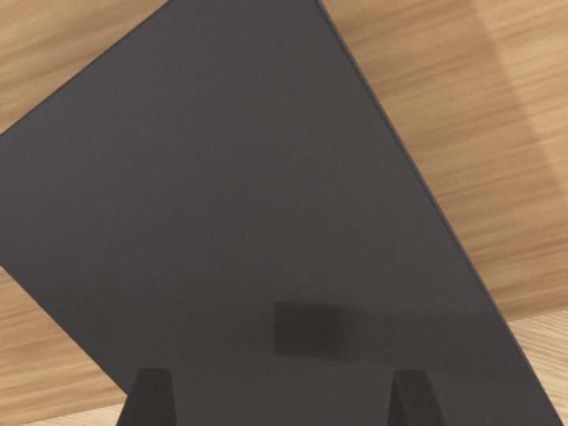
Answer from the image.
- What is the direct line distance between the box @ (251, 229) and pixel (132, 62)?
(A) 1.1 inches
(B) 2.4 inches
(C) 0.5 inches
- (B) 2.4 inches
- What is the direct line distance between pixel (166, 77) and pixel (13, 175)?
(A) 2.4 inches
(B) 0.8 inches
(C) 0.4 inches
(D) 1.3 inches
- (A) 2.4 inches
- What is the direct line distance between pixel (82, 303) and pixel (547, 181)?
(A) 1.0 inches
(B) 2.0 inches
(C) 3.8 inches
(D) 7.3 inches
- (D) 7.3 inches
- What is the direct line distance between pixel (392, 37) and pixel (312, 108)?
(A) 2.6 inches
(B) 3.7 inches
- (A) 2.6 inches
- Which of the box @ (251, 229) and pixel (392, 37) is at the greater distance from the camera?
(A) pixel (392, 37)
(B) the box @ (251, 229)
- (A) pixel (392, 37)
- What's the distance from my viewpoint to pixel (312, 108)?
(A) 2.9 inches
(B) 5.2 inches
(C) 9.3 inches
(D) 16.5 inches
- (B) 5.2 inches
- What depth does the camera see pixel (13, 175) at?
(A) 5.9 inches
(B) 1.7 inches
(C) 3.2 inches
- (A) 5.9 inches
